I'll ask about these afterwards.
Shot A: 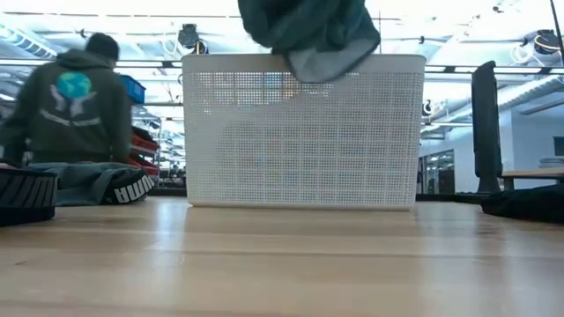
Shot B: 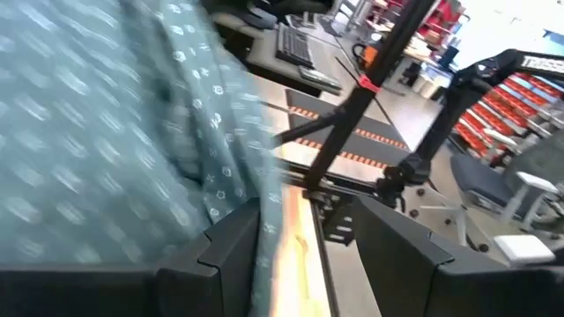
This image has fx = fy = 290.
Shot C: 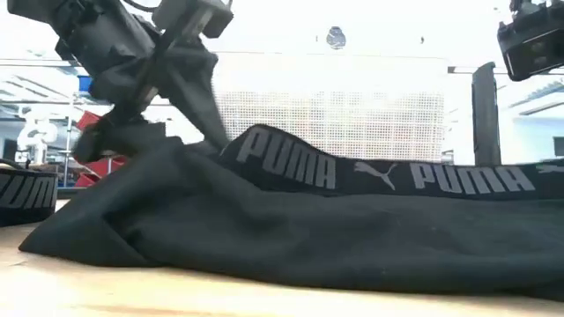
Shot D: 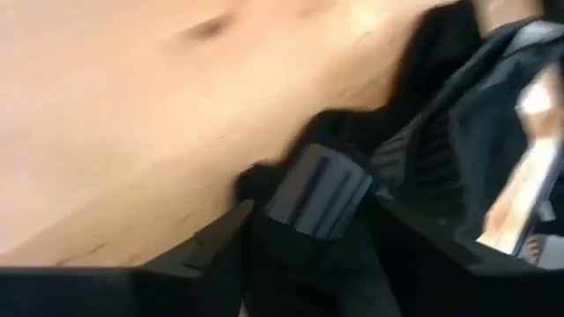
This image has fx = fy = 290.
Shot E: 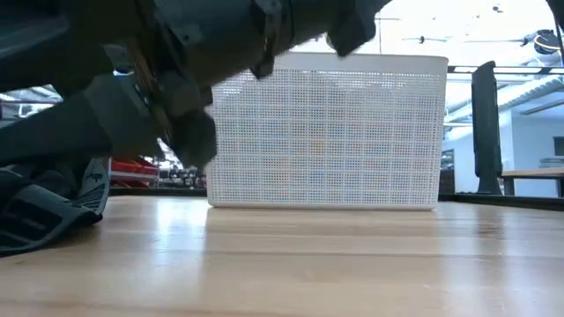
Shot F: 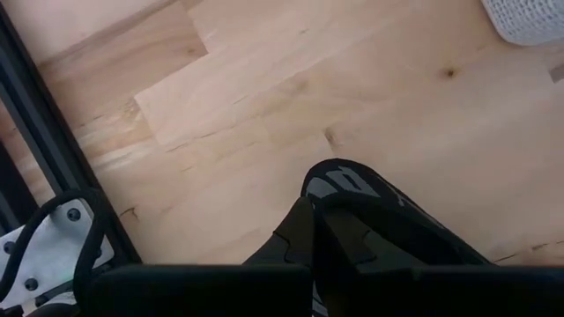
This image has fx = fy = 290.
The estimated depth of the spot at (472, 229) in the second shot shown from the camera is 221 cm.
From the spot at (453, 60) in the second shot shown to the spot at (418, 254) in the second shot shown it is 525 cm.
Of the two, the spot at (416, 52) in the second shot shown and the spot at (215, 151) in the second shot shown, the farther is the spot at (416, 52) in the second shot shown.
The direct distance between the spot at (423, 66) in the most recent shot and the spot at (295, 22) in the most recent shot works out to 10 cm.
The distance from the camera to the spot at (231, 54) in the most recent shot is 22 cm.
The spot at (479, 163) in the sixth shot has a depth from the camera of 21 cm.
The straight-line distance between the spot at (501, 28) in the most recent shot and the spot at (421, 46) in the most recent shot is 5 cm.
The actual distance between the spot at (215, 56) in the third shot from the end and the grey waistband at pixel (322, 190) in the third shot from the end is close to 9 cm.
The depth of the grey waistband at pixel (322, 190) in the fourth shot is 10 cm.
